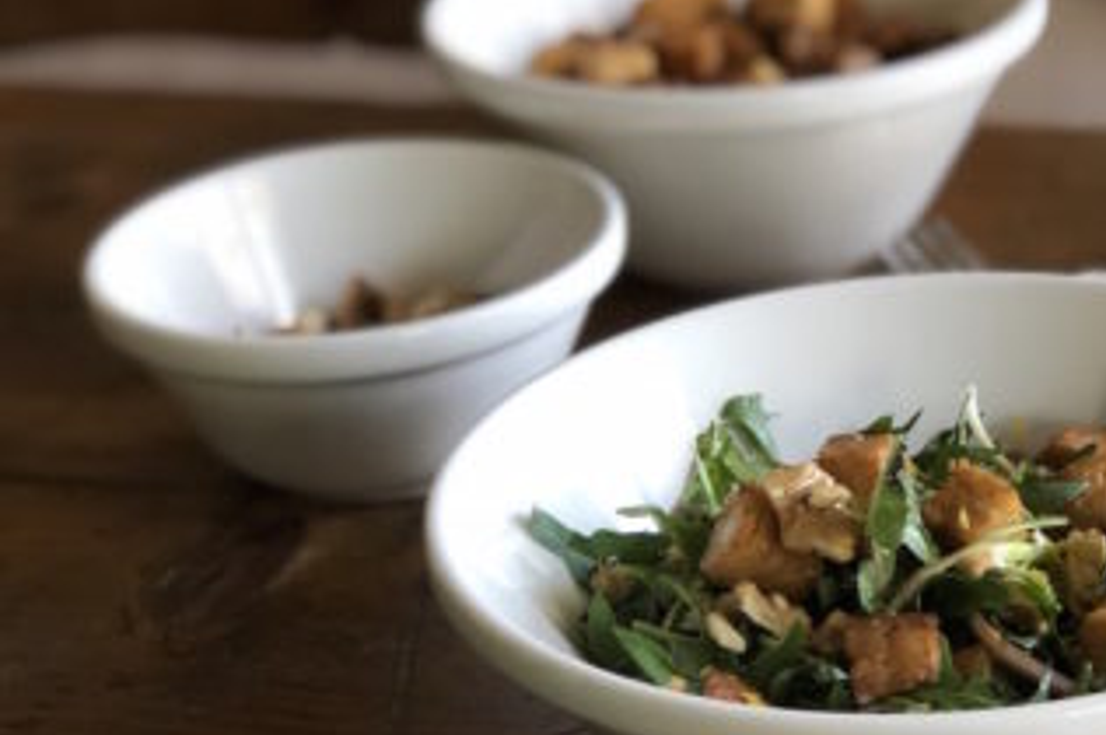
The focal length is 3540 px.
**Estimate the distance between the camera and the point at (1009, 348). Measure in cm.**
80.6 centimeters

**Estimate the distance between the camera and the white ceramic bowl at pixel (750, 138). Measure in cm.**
92.3 centimeters

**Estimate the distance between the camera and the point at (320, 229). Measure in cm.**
95.7 centimeters

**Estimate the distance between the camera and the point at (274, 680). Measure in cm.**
79.2 centimeters

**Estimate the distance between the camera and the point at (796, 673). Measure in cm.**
70.8 centimeters

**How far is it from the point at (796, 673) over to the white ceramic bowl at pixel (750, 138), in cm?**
24.7 centimeters

